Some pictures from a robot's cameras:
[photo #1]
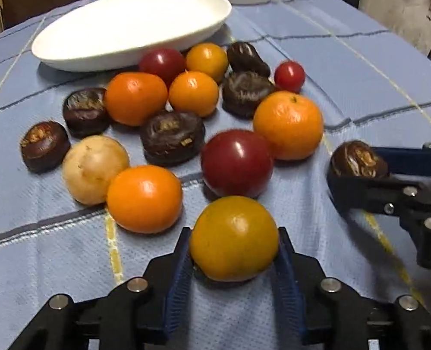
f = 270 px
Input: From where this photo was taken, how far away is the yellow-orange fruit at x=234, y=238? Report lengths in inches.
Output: Estimated at 3.9 inches.
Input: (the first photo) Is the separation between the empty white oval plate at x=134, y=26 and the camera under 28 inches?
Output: yep
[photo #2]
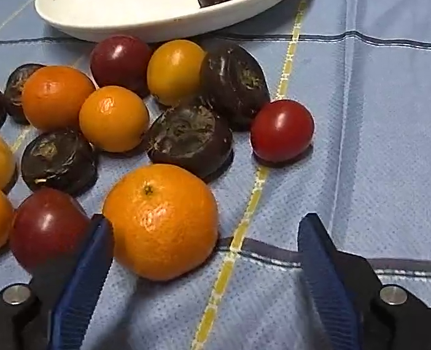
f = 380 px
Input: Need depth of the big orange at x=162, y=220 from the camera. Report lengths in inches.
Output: It's roughly 5.3 inches from the lens.
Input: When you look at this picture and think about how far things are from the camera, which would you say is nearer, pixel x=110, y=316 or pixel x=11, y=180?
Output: Pixel x=110, y=316, it seems.
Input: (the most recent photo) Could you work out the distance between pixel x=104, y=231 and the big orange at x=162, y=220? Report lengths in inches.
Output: Approximately 1.0 inches.
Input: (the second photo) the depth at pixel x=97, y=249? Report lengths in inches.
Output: About 4.2 inches.
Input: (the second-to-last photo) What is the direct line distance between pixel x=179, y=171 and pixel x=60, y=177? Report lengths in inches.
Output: They're about 3.4 inches apart.
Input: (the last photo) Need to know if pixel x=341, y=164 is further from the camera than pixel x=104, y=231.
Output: yep
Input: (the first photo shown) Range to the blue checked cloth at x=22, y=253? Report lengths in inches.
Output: Somewhere near 5.1 inches.
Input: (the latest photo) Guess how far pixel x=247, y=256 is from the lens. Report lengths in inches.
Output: 6.1 inches or so.
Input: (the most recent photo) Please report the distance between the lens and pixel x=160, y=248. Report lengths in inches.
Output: Looks like 5.2 inches.
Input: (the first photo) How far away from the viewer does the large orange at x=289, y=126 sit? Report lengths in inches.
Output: 5.9 inches, roughly.
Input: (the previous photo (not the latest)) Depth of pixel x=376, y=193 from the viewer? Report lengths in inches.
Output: It's about 4.5 inches away.
